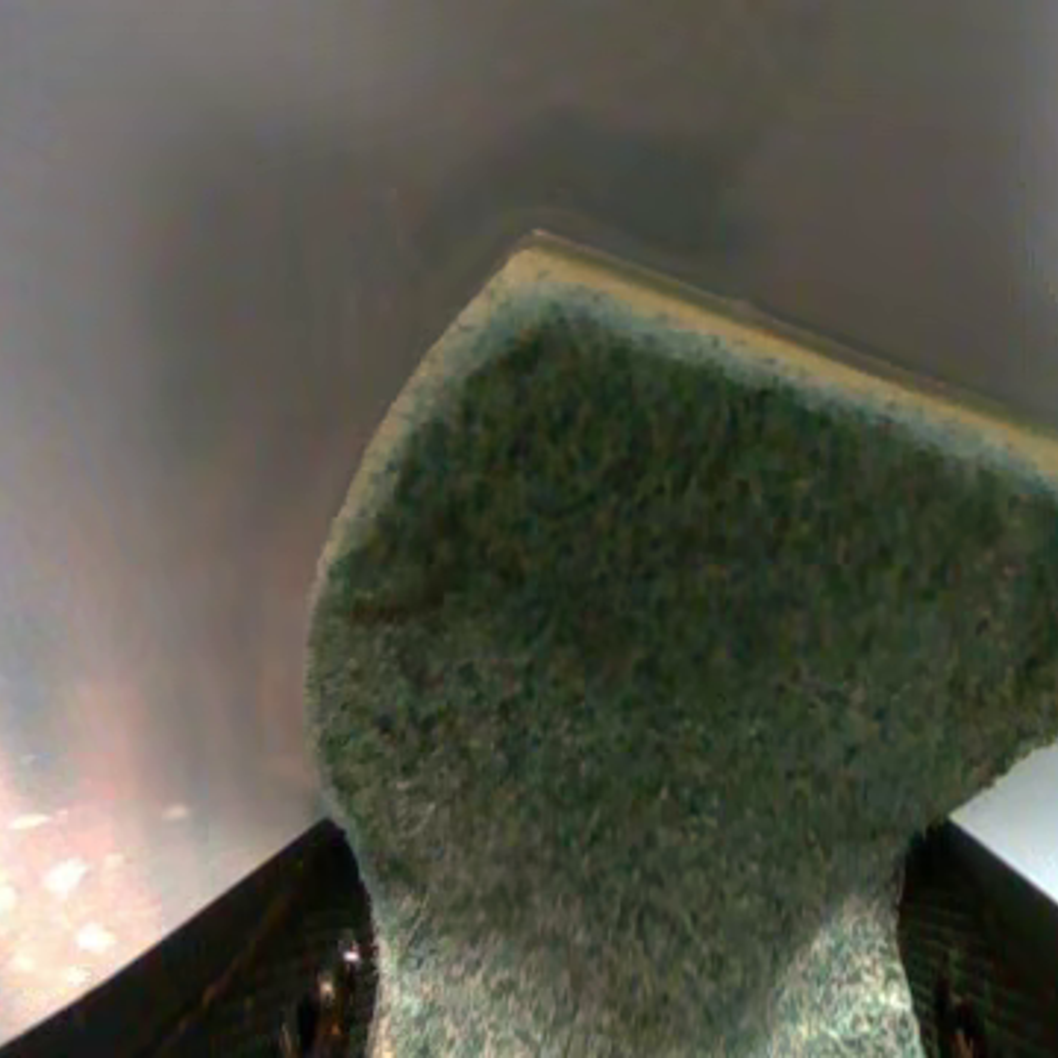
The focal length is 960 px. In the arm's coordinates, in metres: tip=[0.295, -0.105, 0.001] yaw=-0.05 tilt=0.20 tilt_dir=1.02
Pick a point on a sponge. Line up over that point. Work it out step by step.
Sponge: pixel (718, 648)
Where the gripper would land: (629, 867)
Offset right in the picture ≈ 0.006 m
Offset up in the picture ≈ 0.028 m
Picture right, in the arm's axes = (cos(yaw), sin(yaw)) = (cos(-0.05), sin(-0.05)) = (0.999, -0.050)
Picture up, in the arm's axes = (-sin(yaw), cos(yaw)) = (0.050, 0.999)
Move = offset right × picture right + offset up × picture up = 0.006 × (0.999, -0.050) + 0.028 × (0.050, 0.999) = (0.007, 0.028) m
Target = tip + move = (0.295, -0.105) + (0.007, 0.028) = (0.302, -0.077) m
Length of the move = √(0.007² + 0.028²) = 0.029 m
Lined up before the move (within 0.02 m)? 0.029 ≥ 0.02, so no
